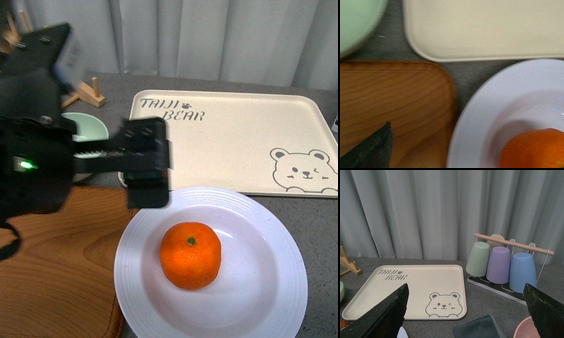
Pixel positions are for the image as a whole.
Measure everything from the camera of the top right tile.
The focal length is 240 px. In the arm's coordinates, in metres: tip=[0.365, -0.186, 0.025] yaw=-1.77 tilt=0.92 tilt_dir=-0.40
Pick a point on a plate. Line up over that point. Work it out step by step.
Plate: at (471, 153)
Spot straight below the gripper: (440, 160)
Gap right in the picture ~ 0.024 m
Gap up in the picture ~ 0.005 m
Picture right, in the arm's axes = (cos(yaw), sin(yaw)) = (cos(-1.77), sin(-1.77)) = (-0.198, -0.980)
Picture up, in the arm's axes = (-sin(yaw), cos(yaw)) = (0.980, -0.198)
Move = gap right * picture right + gap up * picture up = 0.024 * (-0.198, -0.980) + 0.005 * (0.980, -0.198) = (0.000, -0.025) m
Goal = tip + move = (0.365, -0.186) + (0.000, -0.025) = (0.365, -0.211) m
Distance to move = sqrt(0.000**2 + (-0.025)**2) = 0.025 m
Lined up already (within 0.02 m)? 0.025 >= 0.02, so no
